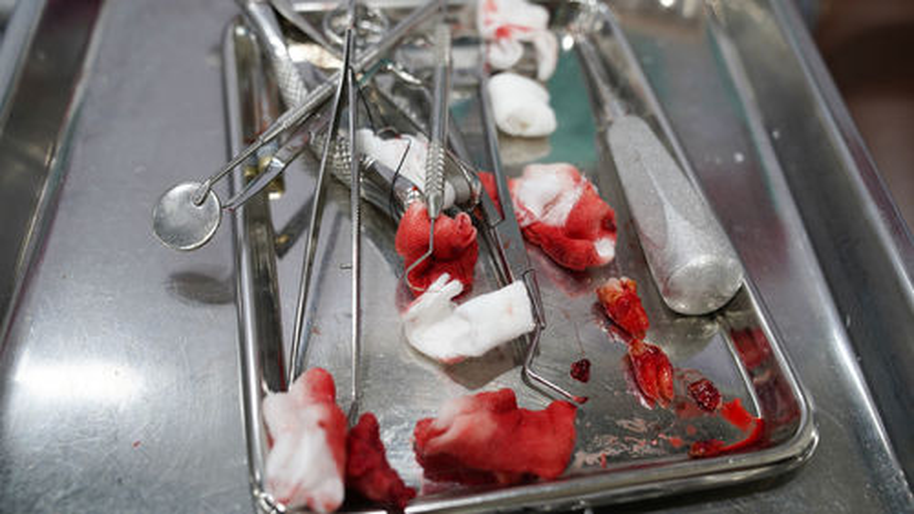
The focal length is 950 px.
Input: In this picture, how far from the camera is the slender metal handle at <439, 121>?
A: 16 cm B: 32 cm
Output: B
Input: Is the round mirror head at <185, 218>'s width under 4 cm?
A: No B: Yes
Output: B
